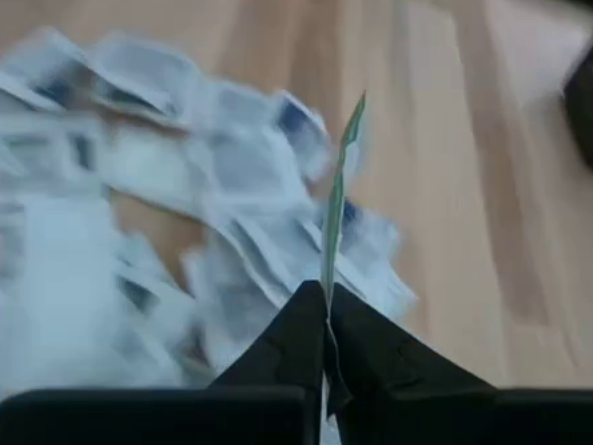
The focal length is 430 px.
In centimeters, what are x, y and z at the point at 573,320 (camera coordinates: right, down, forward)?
(15.1, 5.3, 24.1)

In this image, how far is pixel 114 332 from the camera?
0.153 metres

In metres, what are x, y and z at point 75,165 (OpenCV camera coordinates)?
(-0.098, -0.025, 0.188)

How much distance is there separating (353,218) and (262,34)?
0.482 ft

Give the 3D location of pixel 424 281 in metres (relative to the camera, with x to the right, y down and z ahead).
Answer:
(0.065, 0.030, 0.223)

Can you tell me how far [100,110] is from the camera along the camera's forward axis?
20.9 centimetres

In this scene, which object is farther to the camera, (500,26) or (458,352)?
(500,26)

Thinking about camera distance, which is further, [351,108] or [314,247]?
[351,108]

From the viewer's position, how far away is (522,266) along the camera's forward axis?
0.820ft

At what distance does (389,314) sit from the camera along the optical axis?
0.673ft

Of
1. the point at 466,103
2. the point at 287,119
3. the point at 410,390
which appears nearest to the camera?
the point at 410,390

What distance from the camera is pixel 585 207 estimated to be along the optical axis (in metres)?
0.295

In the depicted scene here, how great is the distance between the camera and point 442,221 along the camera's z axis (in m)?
0.248

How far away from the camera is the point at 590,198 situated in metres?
0.302

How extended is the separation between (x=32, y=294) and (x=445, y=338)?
7.02 inches

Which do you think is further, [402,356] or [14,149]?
[14,149]

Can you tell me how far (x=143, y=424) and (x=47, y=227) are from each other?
0.161 meters

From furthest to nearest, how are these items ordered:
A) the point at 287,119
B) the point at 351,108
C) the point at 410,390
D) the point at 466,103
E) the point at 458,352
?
1. the point at 466,103
2. the point at 351,108
3. the point at 287,119
4. the point at 458,352
5. the point at 410,390

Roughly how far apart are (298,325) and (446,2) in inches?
15.58

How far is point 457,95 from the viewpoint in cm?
31.7

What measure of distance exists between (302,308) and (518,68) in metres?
0.361

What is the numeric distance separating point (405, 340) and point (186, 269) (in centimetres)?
12.5

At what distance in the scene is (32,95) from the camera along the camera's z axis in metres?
0.200
